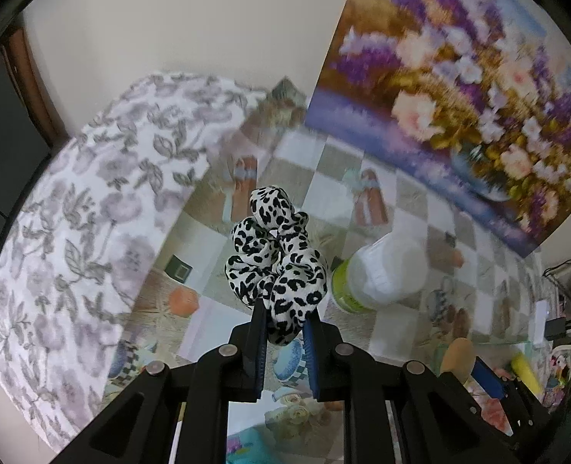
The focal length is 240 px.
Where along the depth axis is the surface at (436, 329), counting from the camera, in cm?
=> 24.1
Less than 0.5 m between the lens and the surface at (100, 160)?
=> Yes.
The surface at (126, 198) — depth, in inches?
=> 9.7
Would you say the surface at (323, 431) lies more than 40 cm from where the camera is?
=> No.
